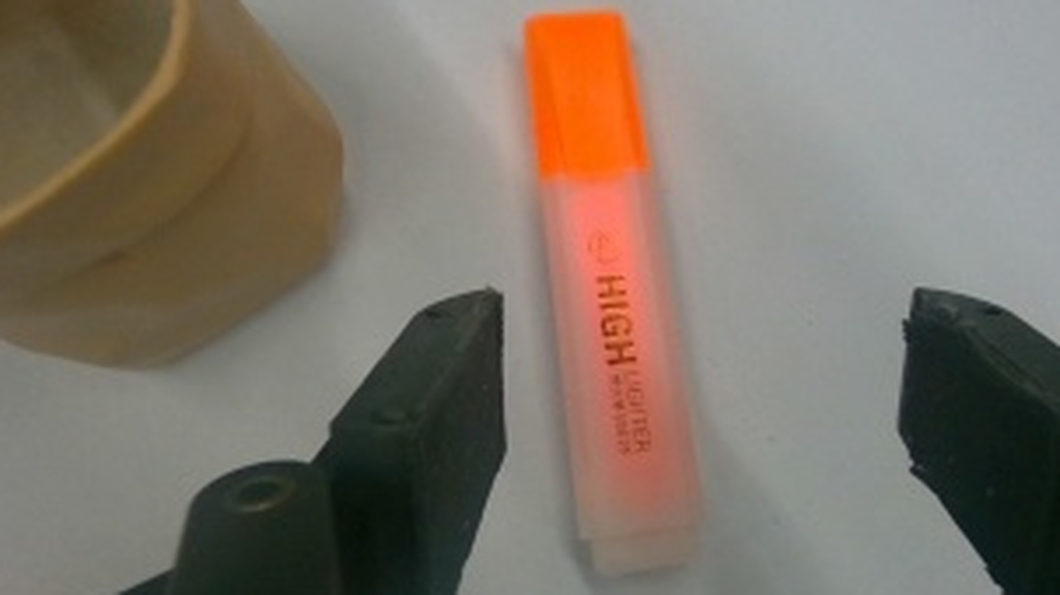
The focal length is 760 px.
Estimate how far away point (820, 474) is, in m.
0.165
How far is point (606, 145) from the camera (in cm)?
16.1
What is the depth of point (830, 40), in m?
0.189
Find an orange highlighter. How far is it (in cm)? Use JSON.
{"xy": [620, 306], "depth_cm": 15.4}
